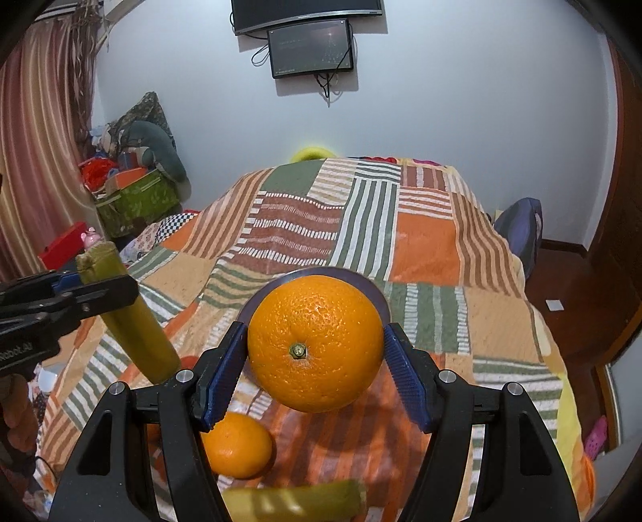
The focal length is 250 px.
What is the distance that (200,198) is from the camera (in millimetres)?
1518

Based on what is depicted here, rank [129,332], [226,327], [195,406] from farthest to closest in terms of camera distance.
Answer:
[226,327] → [129,332] → [195,406]

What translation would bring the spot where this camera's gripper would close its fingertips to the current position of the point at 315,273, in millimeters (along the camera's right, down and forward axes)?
(2, -27, 221)

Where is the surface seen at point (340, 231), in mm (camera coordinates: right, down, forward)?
(50, -65, 455)

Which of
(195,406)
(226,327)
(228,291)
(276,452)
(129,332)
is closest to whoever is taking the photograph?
(195,406)

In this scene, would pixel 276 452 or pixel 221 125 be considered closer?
pixel 276 452

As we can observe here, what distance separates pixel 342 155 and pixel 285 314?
1260 mm

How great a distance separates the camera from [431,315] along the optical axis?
0.917ft

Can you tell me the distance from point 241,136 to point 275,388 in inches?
55.85

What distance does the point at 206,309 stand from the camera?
339 mm

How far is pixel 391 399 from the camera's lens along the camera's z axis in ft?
0.66

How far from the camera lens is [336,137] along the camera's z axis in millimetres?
1142

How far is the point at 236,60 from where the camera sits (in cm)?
92.8

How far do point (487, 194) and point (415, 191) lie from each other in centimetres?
102.4

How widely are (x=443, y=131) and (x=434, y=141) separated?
0.243ft

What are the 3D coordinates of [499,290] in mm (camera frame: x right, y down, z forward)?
(285, 38, 301)

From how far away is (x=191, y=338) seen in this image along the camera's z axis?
0.959 feet

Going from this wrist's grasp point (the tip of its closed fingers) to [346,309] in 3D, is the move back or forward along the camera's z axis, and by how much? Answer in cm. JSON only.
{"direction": "back", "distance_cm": 3.2}

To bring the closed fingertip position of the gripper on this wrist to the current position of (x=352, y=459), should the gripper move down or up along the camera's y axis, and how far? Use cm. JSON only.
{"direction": "down", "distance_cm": 12.6}

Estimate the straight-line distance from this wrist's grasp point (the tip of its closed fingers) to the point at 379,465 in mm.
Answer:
143

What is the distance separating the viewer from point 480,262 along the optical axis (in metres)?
0.35

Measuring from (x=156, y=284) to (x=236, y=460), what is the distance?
34.4cm

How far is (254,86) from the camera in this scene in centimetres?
102.2

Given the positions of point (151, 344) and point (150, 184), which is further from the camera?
point (150, 184)

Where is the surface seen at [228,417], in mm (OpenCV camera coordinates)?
(-72, 128, 173)

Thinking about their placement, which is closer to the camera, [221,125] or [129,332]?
[129,332]

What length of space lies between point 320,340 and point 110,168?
1739 mm
